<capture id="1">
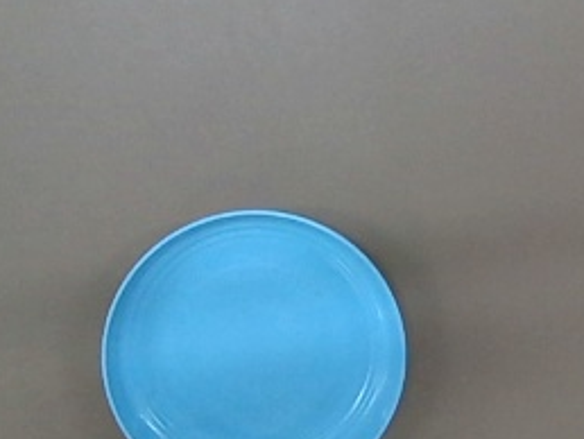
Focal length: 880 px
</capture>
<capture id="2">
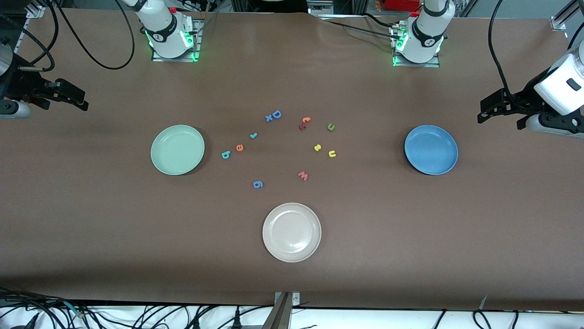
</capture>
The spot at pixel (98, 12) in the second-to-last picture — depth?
Roughly 56.8 cm.
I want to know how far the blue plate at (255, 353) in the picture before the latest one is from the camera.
The blue plate at (255, 353) in the picture before the latest one sits about 60.0 cm away.
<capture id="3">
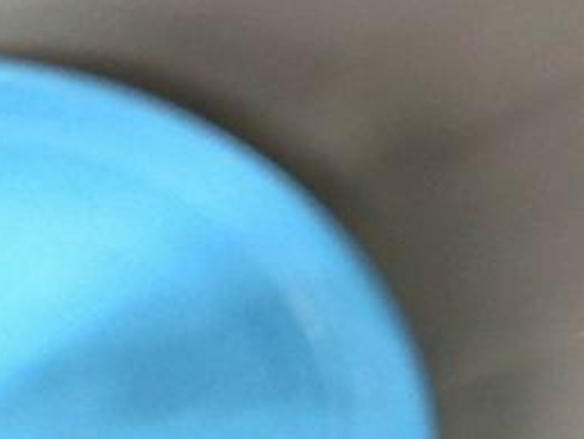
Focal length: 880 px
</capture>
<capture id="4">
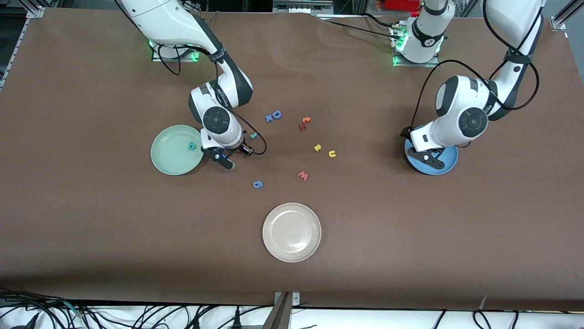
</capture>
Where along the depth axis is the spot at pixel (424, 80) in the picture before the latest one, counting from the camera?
19.3 cm or so.
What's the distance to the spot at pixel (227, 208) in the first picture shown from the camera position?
Approximately 58.9 cm.
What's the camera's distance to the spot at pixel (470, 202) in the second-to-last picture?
Roughly 20.3 cm from the viewpoint.
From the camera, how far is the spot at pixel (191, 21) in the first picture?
Roughly 56.9 cm from the viewpoint.
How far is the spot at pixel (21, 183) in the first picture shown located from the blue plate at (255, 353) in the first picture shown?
Roughly 19.0 cm.
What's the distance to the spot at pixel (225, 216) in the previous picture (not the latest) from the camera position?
Its depth is about 19.2 cm.
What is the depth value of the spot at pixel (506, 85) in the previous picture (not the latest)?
About 19.4 cm.
